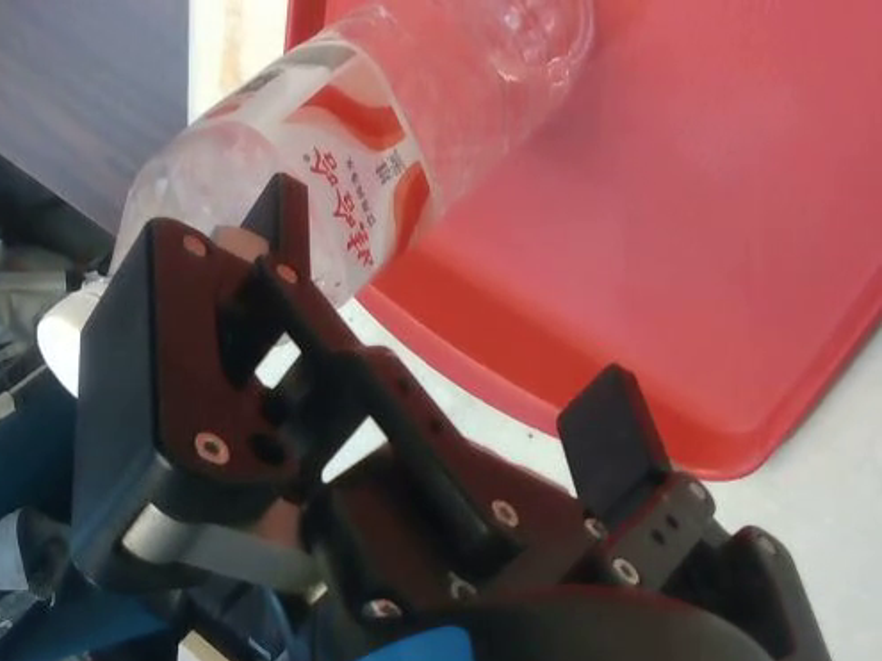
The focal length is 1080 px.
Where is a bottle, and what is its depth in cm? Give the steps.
Pixel: (396, 107)
Edges: (284, 55), (432, 221)
Apparent span = √((432 − 284)² + (221 − 55)²) = 222 px
Physical span ≈ 6.7 cm
Depth = focal length × physical span / apparent span = 1080 × 6.7 / 222 = 32.6 cm
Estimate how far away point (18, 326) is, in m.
2.351
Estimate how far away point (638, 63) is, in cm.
38.4
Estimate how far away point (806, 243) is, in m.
0.386
